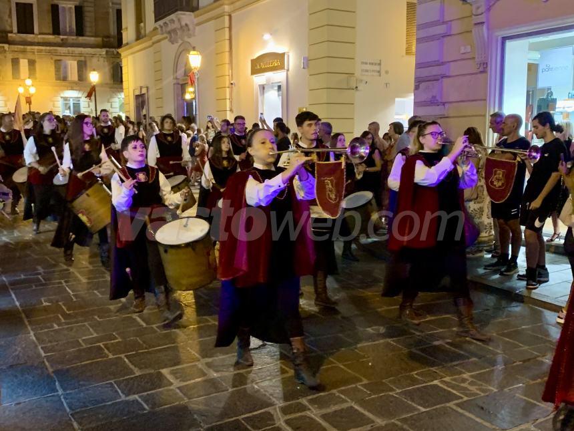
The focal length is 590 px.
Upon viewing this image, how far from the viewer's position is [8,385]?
13.4 ft

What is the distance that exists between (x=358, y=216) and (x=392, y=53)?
7274mm

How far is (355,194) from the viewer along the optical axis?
727cm

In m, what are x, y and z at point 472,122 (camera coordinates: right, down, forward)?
(2.86, -1.43, 9.10)

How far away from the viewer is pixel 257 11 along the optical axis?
1501cm

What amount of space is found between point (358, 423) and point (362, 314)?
2116 mm

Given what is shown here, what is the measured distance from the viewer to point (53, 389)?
4.00m

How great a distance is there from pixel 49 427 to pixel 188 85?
16.4 metres

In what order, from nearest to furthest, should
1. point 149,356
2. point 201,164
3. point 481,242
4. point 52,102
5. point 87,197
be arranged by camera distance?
point 149,356, point 87,197, point 481,242, point 201,164, point 52,102

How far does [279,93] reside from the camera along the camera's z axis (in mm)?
14766

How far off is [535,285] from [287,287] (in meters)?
3.35

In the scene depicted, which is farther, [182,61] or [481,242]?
[182,61]

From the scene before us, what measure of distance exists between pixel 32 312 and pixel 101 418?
2.54m

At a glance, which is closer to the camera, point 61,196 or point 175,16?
point 61,196

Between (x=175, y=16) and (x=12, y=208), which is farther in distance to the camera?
(x=175, y=16)

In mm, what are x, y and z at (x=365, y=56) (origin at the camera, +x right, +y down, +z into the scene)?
(1725, -3494, 12953)

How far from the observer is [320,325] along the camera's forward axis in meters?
5.29

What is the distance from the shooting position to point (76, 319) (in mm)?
5508

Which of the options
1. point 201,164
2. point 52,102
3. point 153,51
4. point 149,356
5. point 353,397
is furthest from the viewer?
point 52,102

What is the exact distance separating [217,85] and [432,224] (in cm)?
1368

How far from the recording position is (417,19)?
990 cm

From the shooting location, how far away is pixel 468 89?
908 centimetres

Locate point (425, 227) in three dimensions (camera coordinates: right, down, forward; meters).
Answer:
(1.12, 0.10, 4.75)
